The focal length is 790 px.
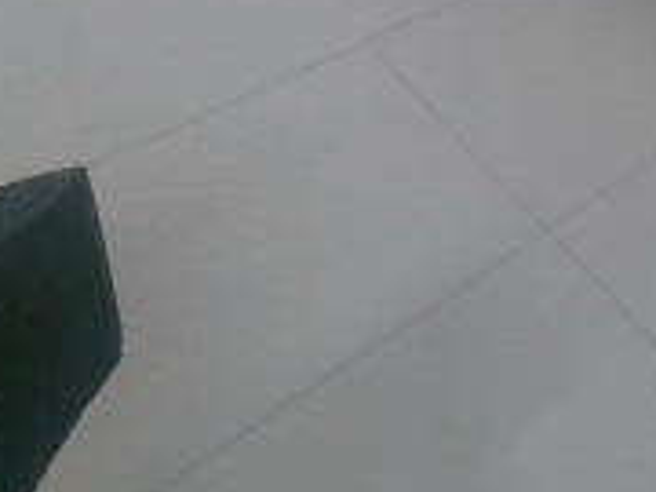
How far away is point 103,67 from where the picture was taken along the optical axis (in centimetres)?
26.5

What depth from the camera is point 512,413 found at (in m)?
0.204

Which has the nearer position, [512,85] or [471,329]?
[471,329]

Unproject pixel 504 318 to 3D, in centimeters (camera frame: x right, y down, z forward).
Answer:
(5.0, 2.1, 21.8)

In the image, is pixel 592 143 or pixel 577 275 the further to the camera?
pixel 592 143

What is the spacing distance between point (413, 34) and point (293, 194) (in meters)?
0.080

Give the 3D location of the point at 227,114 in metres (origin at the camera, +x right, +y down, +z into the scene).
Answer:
(-0.030, -0.041, 0.256)

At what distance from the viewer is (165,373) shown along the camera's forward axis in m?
0.210

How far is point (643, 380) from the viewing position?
0.684 feet

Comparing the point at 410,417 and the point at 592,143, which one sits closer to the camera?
the point at 410,417

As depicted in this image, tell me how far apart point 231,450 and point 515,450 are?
2.82 inches

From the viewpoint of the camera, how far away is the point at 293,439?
201mm

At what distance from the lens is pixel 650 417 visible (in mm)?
203

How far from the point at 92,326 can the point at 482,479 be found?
134mm

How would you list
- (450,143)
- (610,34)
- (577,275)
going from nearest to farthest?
(577,275) → (450,143) → (610,34)

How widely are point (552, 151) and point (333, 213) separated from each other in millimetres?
75

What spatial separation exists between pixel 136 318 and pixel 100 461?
0.038m

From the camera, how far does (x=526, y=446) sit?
19.9 cm

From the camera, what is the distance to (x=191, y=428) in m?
0.202

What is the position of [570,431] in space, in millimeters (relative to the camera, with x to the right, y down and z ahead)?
(64, 49, 201)

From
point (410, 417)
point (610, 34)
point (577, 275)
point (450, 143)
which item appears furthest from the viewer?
point (610, 34)

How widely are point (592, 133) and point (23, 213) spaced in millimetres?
215

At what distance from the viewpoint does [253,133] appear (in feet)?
0.827
